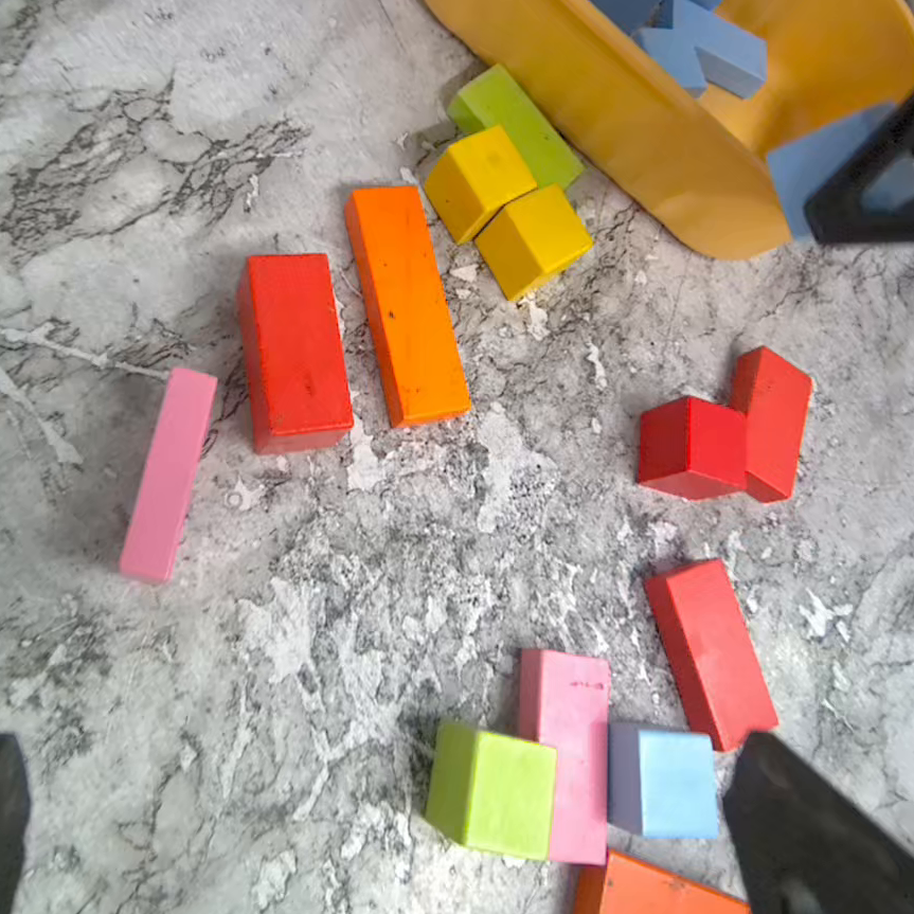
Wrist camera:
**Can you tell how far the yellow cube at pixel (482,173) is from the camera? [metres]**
about 0.275 metres

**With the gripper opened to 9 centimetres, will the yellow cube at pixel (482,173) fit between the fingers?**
yes

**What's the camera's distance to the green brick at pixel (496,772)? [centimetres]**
about 21.1 centimetres

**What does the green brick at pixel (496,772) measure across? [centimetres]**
about 3.6 centimetres

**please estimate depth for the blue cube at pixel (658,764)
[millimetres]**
about 228 millimetres

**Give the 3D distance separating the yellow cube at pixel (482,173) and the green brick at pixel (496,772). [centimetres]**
about 19.3 centimetres

